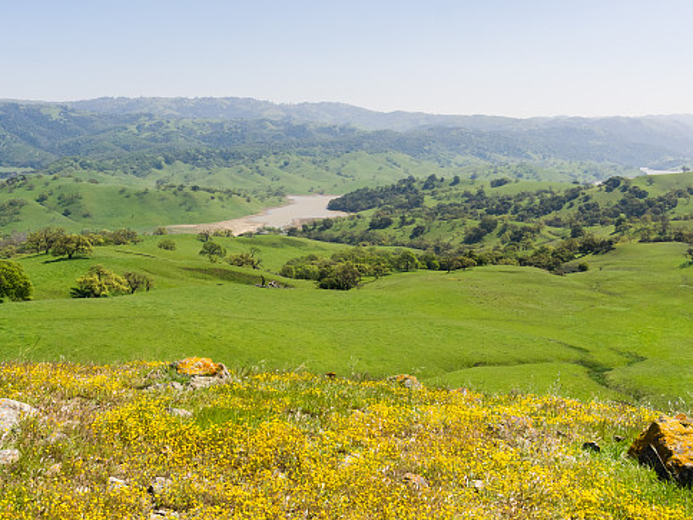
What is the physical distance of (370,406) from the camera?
15.3 meters

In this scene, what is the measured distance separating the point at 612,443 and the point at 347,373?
3176 cm

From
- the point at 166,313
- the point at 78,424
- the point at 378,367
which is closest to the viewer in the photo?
the point at 78,424

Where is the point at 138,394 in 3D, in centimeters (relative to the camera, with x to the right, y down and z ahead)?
(-645, 417, 1520)

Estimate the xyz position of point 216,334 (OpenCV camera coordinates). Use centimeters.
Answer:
(-1455, 839, 5509)

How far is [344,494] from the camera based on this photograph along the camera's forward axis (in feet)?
30.3

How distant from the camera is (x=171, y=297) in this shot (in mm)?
76146

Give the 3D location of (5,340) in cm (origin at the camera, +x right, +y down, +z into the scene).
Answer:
(-3028, 718, 4310)

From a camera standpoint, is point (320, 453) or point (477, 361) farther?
point (477, 361)

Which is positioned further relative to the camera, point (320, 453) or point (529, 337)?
point (529, 337)

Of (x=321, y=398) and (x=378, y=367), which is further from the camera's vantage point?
(x=378, y=367)

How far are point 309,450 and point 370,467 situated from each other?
1461 millimetres

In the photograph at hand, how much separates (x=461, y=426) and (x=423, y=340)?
52.2m

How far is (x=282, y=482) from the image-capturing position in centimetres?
949

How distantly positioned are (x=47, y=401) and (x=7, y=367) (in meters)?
5.78

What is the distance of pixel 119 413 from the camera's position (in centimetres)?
1235

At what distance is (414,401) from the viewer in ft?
54.9

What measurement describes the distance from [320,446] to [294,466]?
1281 mm

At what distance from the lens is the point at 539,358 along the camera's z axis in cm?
6330

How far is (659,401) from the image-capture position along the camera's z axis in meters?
47.7

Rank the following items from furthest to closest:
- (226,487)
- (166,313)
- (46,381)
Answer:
1. (166,313)
2. (46,381)
3. (226,487)

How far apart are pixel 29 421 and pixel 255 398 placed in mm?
6043

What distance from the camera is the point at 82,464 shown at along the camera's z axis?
380 inches
